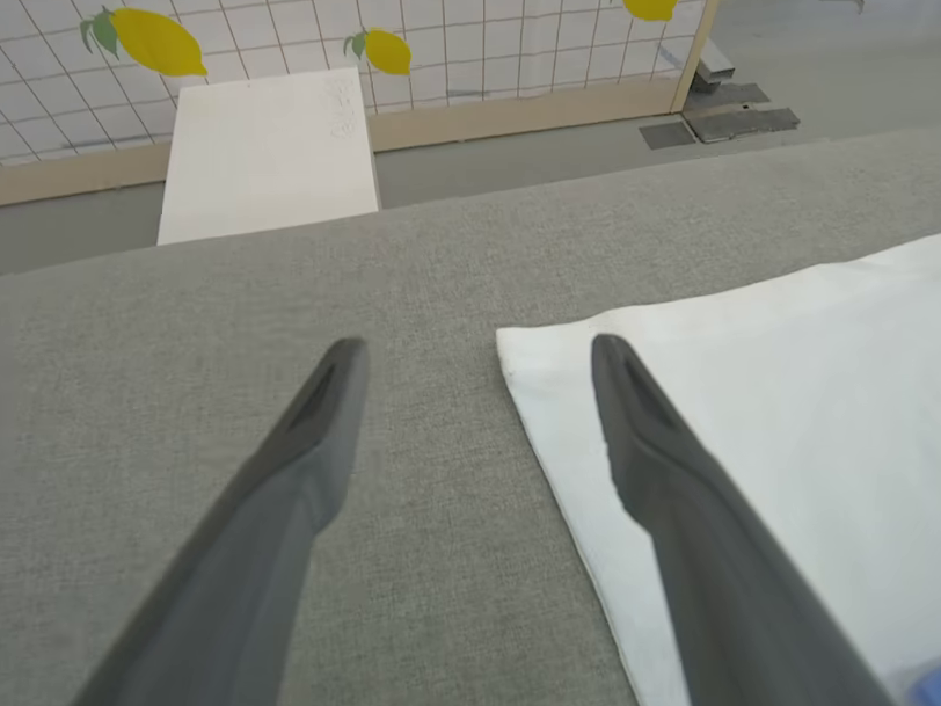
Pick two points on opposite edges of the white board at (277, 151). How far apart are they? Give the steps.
Real size ≈ 22.2 cm
Edge pixels: (168, 167), (369, 138)
Size in pixels = √((369 - 168)² + (167 - 138)²) = 203 px
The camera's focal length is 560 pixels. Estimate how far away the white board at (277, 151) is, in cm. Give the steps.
Depth = focal length · real size / size in pixels = 560 · 22.2 / 203 = 61.2 cm
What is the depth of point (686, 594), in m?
0.064
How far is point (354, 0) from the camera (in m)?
0.634
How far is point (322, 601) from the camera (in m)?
0.174
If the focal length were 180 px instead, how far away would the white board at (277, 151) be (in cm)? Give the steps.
Depth = focal length · real size / size in pixels = 180 · 22.2 / 203 = 19.7 cm
